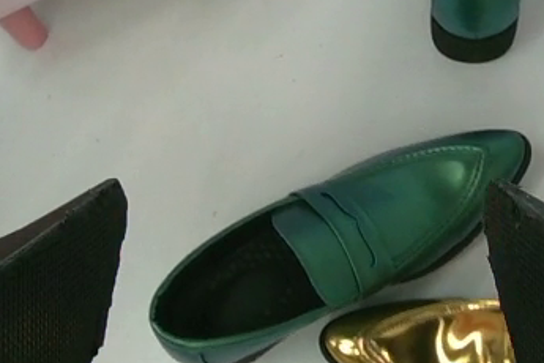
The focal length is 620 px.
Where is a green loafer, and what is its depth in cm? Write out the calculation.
Position in the image: (380, 226)
Endpoints: (156, 335), (528, 149)
Apparent size = sqrt((528 - 156)^2 + (335 - 149)^2) = 416 px
Real size: about 28.7 cm
Depth = focal length * real size / apparent size = 620 * 28.7 / 416 = 42.8 cm
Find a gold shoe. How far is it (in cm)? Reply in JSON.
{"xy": [435, 360], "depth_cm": 40.2}
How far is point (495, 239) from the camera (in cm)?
13.9
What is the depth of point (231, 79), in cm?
57.3
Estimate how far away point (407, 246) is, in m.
0.423
